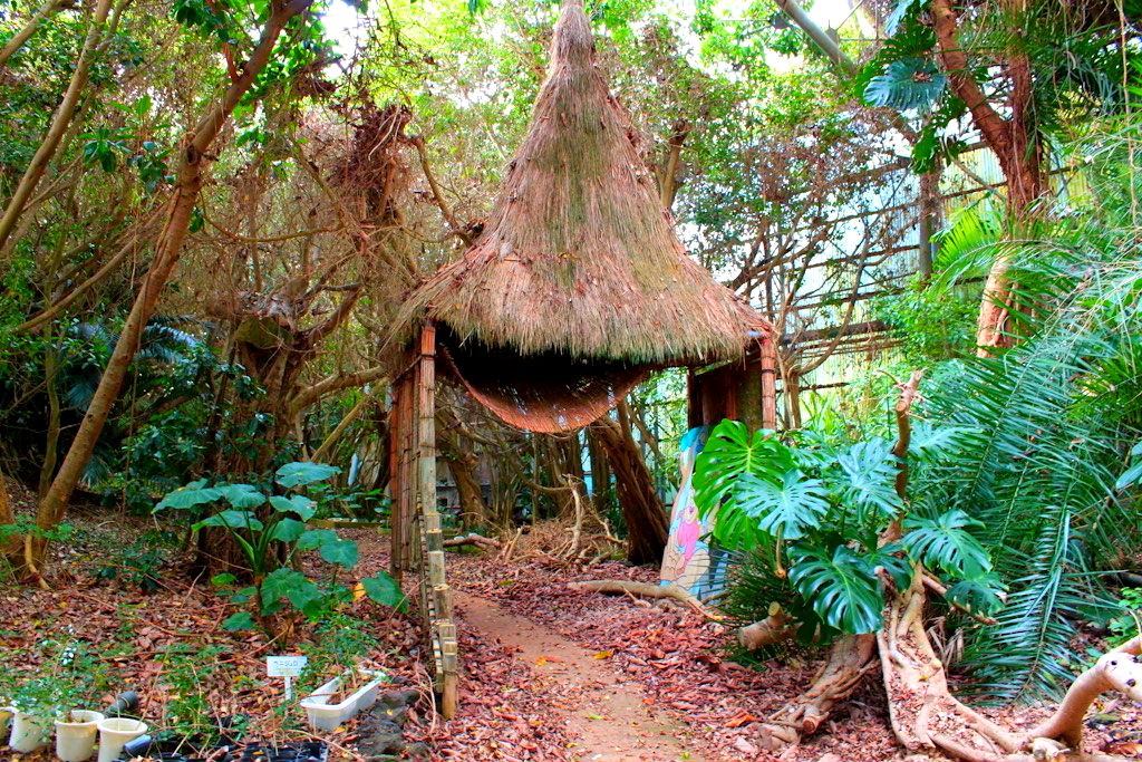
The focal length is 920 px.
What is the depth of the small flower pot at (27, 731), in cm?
334.0
